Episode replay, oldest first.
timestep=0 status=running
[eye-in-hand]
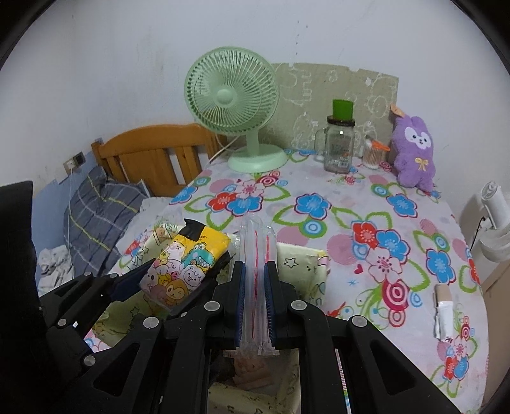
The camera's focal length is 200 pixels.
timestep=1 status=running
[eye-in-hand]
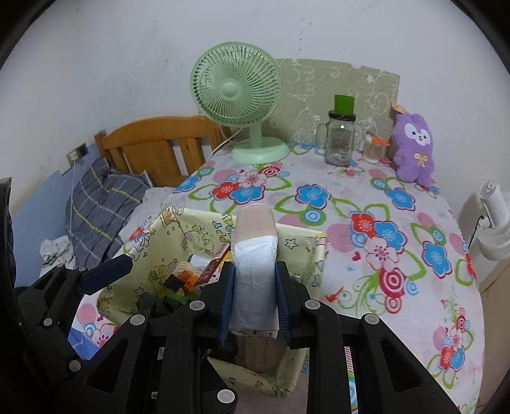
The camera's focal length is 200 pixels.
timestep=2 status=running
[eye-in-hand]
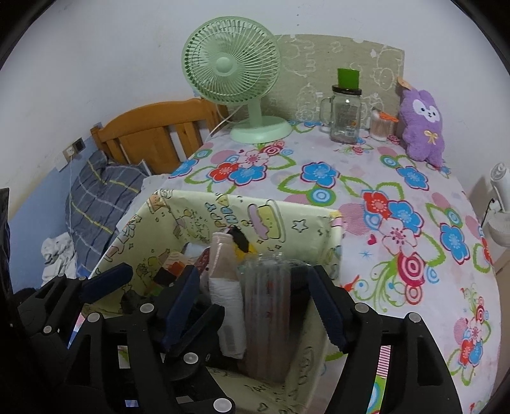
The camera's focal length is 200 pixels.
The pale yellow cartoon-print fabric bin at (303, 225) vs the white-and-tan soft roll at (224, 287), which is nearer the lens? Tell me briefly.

The white-and-tan soft roll is the nearer one.

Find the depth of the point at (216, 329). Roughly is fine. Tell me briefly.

0.09 meters.

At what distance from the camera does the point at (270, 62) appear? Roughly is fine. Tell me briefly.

0.29 meters.

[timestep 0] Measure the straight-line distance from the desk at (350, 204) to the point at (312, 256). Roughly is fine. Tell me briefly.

Close to 0.25 meters.

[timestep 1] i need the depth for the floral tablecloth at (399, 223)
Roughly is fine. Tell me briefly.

The camera is 0.31 meters from the floral tablecloth at (399, 223).

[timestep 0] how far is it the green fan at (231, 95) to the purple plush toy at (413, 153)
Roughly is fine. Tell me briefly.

Roughly 0.46 meters in a straight line.

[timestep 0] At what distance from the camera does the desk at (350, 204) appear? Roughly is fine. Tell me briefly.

Approximately 0.37 meters.

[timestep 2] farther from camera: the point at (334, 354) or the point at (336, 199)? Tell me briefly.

The point at (336, 199) is more distant.

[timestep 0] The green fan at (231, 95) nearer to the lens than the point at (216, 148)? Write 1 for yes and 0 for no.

1

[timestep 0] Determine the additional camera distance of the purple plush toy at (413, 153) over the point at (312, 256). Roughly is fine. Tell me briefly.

Depth difference is 0.18 meters.

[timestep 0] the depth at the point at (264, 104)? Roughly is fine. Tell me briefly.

I'd estimate 0.36 meters.

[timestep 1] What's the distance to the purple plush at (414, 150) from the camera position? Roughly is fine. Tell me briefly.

It's about 0.36 meters away.

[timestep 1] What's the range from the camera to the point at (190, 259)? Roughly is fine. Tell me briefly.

About 0.29 meters from the camera.

